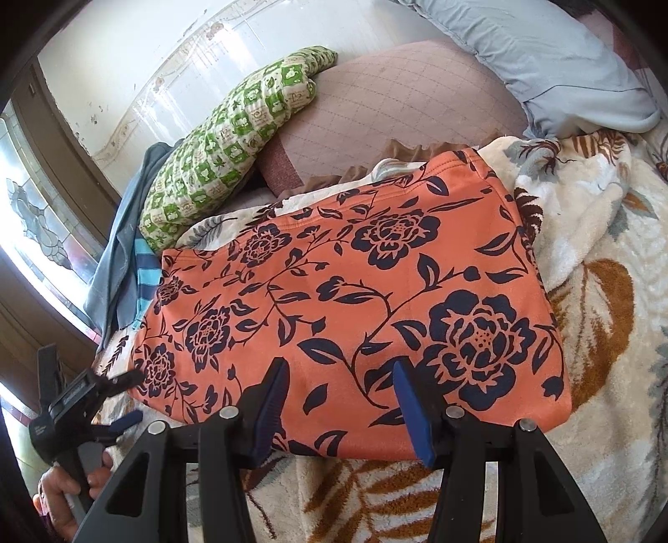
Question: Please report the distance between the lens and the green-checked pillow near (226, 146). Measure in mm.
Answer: 381 mm

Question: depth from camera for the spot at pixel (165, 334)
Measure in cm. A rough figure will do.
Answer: 28 cm

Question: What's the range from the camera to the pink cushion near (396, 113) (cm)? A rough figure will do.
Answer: 35 cm

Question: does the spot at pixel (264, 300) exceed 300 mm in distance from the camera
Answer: No

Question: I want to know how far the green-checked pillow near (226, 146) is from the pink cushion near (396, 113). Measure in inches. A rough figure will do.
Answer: 12 in

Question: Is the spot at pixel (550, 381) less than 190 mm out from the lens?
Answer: Yes

